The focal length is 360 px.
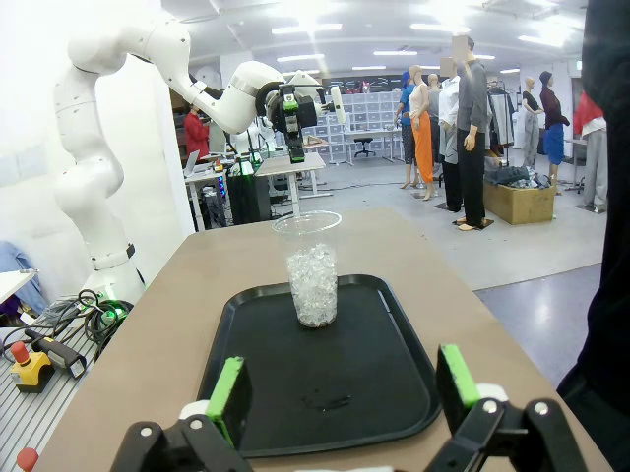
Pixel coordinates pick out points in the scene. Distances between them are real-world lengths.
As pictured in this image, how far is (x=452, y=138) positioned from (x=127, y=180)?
303.8 cm

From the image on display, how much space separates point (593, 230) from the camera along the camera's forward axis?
8.870ft

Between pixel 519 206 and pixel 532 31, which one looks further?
pixel 532 31

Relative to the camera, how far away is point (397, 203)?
13.795 feet

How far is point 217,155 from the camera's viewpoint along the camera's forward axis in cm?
356.4

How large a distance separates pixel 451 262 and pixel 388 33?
4.04 metres

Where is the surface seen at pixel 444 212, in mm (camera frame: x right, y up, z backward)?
(1463, 373, -3666)

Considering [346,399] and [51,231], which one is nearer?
[346,399]

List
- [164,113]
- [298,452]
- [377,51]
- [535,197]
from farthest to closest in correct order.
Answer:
[377,51] > [535,197] > [164,113] > [298,452]

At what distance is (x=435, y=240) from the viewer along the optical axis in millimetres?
3025

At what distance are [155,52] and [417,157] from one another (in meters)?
3.88

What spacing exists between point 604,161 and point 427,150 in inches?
84.72

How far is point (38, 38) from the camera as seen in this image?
1407mm

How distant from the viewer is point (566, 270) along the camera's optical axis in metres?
2.16

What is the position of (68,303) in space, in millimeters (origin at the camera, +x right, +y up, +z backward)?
(-724, -169, -908)

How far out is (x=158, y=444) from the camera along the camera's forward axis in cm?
8.8

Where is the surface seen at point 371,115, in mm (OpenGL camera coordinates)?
(1055, 2206, -5666)

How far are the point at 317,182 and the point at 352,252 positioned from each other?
196.31 inches

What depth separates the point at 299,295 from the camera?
46.4 centimetres

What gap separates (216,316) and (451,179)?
355.9 centimetres

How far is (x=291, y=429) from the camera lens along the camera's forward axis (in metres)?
0.32

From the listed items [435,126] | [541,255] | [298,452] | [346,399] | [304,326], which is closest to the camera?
[298,452]

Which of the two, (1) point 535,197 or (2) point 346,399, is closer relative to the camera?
(2) point 346,399
